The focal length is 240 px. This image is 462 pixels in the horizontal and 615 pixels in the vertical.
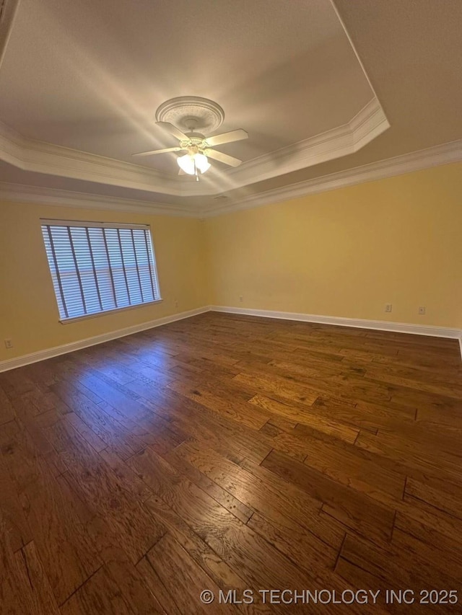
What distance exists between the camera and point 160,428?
1.86m

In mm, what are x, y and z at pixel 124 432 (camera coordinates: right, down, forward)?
(-826, 969, 1857)

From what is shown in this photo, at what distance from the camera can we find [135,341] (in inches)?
159

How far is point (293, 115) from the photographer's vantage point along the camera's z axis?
2.40m

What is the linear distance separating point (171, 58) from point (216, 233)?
376 centimetres

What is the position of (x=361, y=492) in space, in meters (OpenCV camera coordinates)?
(0.69, 0.98, 1.26)

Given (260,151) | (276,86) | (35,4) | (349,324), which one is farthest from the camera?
(349,324)

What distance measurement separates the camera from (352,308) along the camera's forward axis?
12.6 feet

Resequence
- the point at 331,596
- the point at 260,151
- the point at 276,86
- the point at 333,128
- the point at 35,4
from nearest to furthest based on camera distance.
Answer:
the point at 331,596 → the point at 35,4 → the point at 276,86 → the point at 333,128 → the point at 260,151

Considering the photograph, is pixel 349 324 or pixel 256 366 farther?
pixel 349 324

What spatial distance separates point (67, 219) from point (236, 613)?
174 inches

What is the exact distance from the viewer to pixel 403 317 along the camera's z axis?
3436 millimetres

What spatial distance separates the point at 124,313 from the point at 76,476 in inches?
126

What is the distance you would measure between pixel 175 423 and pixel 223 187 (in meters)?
3.70

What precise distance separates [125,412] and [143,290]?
3009 millimetres

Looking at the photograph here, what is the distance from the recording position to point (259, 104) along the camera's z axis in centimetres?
219

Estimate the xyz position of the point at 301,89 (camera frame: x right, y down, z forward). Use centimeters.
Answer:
(60, -185, 203)

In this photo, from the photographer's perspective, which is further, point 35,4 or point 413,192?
point 413,192

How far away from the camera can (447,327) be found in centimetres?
316

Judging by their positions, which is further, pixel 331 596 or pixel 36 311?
pixel 36 311

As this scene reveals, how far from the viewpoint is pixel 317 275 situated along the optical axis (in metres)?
4.12

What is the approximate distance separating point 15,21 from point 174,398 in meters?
2.69

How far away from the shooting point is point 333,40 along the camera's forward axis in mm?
1573
